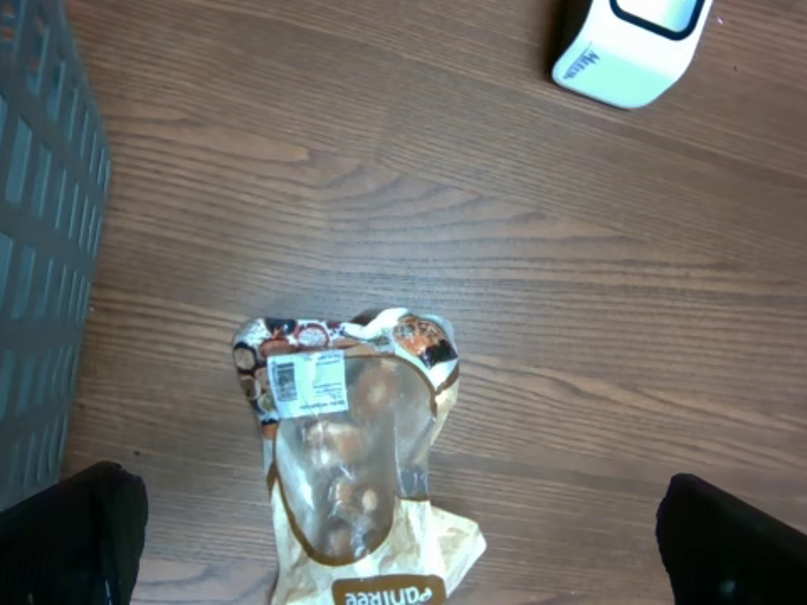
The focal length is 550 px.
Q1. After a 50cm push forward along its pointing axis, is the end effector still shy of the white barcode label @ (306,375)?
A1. no

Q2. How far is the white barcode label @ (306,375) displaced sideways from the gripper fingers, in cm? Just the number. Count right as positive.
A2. -5.7

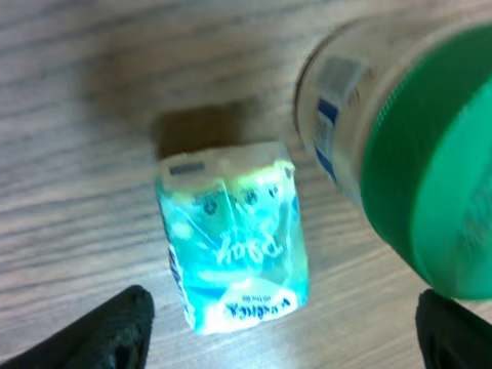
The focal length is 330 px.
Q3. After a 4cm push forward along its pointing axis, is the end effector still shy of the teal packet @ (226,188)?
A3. no

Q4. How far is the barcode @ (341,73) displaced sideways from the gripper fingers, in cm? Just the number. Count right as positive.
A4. 1.5

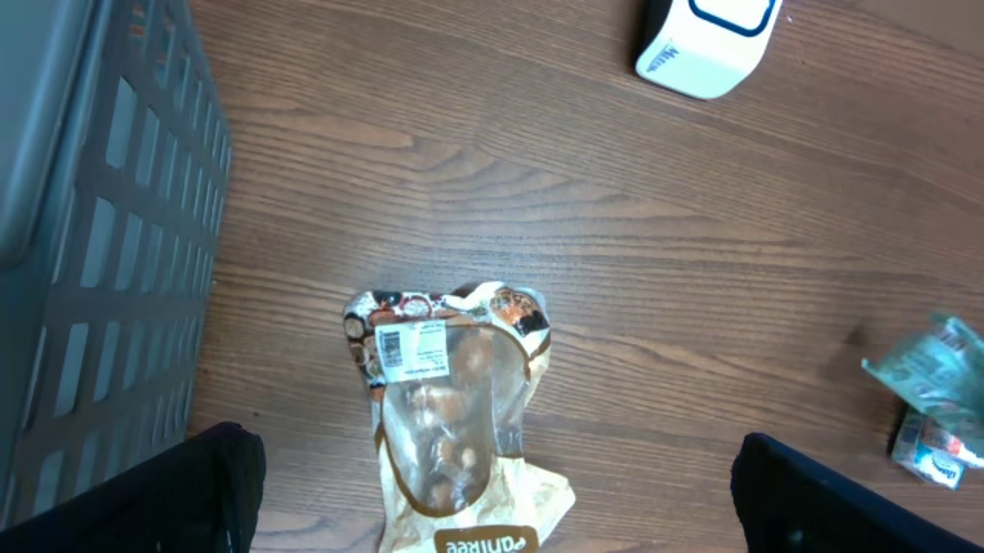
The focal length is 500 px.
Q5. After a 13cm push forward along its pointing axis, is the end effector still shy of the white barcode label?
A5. yes

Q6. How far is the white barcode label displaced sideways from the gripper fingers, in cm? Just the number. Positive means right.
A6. -5.7

